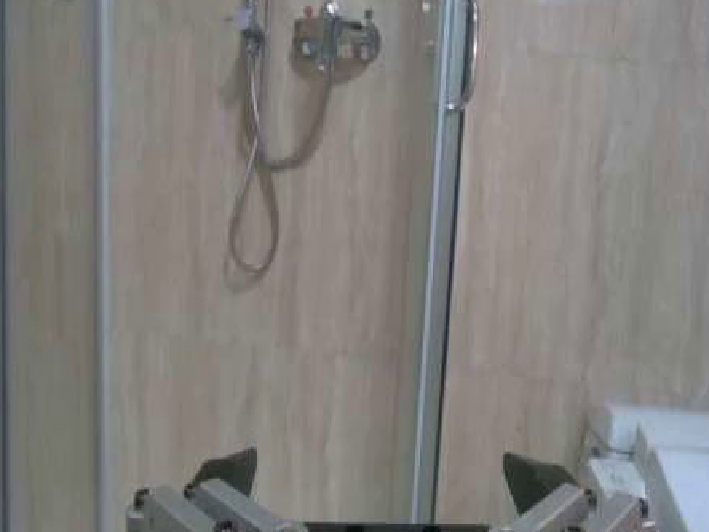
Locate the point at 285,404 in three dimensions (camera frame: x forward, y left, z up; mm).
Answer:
(1325, 177, -268)

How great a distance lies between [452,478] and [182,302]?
30.29 inches

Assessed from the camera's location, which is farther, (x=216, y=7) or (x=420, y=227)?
(x=216, y=7)

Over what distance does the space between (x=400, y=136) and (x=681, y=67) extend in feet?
2.210

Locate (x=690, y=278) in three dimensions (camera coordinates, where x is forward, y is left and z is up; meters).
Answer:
(1.248, -0.819, -0.024)

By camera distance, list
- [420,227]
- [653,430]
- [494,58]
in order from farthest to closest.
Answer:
[494,58] > [653,430] > [420,227]

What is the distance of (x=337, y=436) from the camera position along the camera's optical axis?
1.319 metres

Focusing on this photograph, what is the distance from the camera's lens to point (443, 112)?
33.78 inches

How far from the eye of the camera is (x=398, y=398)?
130.0 cm

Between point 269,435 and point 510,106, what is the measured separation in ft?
2.827

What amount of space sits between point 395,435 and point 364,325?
0.225 m

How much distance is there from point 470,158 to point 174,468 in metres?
0.967

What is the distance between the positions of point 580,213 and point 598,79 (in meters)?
0.241

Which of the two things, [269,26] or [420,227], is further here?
[269,26]

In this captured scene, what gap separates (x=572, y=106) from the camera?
1251 mm

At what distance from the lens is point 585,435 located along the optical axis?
1271 millimetres

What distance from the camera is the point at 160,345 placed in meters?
1.338

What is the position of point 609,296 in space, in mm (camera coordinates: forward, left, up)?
(1261, -626, -56)

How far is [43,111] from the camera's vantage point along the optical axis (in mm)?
1084

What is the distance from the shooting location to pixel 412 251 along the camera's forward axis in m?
1.239

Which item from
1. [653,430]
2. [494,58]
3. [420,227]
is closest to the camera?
[420,227]

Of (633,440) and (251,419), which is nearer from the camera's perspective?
(633,440)

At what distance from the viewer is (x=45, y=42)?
1080 mm
